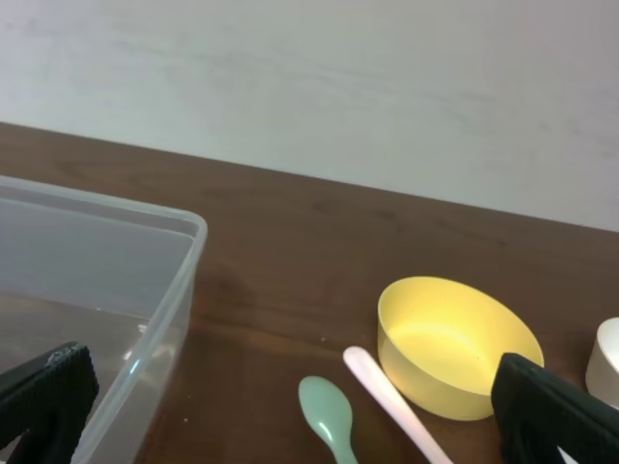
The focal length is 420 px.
| more distant: the pink-white spoon near 396,406 or the spot at 596,384 | The spot at 596,384. |
| the spot at 591,172 vs the yellow bowl near 455,344 depth delta | 22.9 cm. |
| real distance the yellow bowl near 455,344 to the green spoon near 329,415 | 13.9 cm. |
| camera-to-green spoon near 329,415 distance | 27.6 cm. |
| the spot at 592,138/the spot at 217,373 farther from lens | The spot at 592,138. |
| front-most of the spot at 213,89, the spot at 200,380 | The spot at 200,380. |
